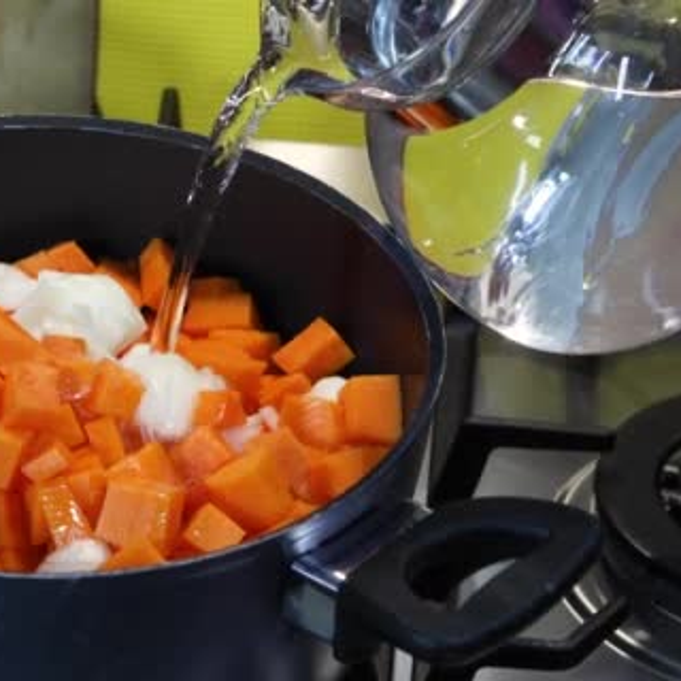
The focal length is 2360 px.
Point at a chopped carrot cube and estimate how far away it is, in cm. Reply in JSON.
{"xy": [141, 513], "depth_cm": 67.7}
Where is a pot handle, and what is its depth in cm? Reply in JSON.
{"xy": [439, 567], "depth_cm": 63.5}
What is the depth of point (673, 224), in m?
0.765
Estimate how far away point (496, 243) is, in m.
0.775
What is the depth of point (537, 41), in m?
0.726
